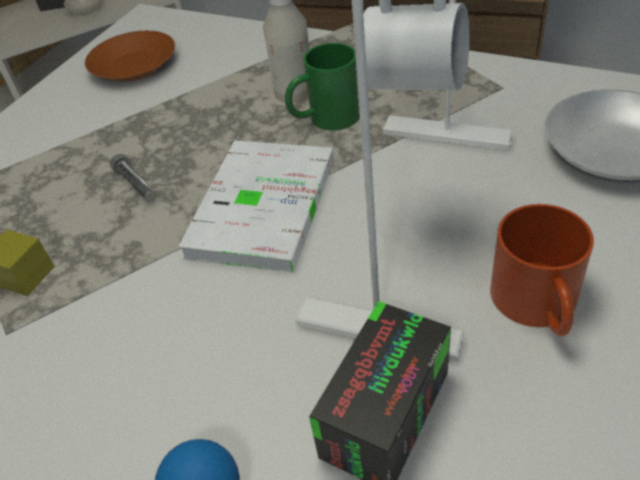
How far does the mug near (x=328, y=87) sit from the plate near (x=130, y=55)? Approximately 0.413 meters.
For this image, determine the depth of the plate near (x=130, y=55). Approximately 1.068 meters.
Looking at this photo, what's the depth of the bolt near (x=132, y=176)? Approximately 0.820 meters.
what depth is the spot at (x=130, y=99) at Approximately 0.983 meters.
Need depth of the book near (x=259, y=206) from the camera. Approximately 0.755 meters.
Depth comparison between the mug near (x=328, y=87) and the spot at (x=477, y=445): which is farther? The mug near (x=328, y=87).
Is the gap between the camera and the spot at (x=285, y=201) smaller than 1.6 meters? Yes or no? Yes.
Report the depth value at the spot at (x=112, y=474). Approximately 0.568 meters.
